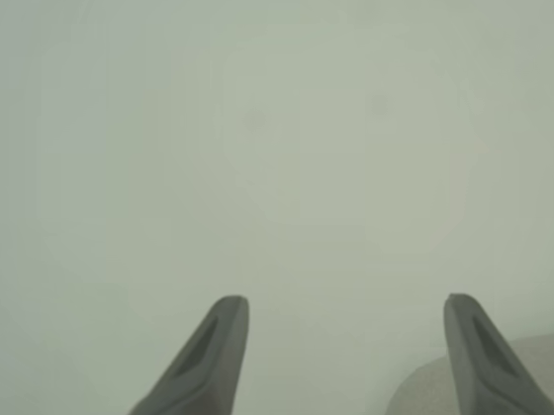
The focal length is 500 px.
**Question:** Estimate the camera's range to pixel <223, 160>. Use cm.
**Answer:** 54.3 cm

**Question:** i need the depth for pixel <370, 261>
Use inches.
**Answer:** 21.2 in

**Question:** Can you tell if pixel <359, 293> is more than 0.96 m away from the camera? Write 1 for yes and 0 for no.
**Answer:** 0

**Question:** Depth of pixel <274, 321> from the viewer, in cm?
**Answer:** 58.0 cm

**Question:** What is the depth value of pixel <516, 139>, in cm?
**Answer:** 48.0 cm

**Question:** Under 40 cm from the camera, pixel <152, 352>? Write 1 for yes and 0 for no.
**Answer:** 0

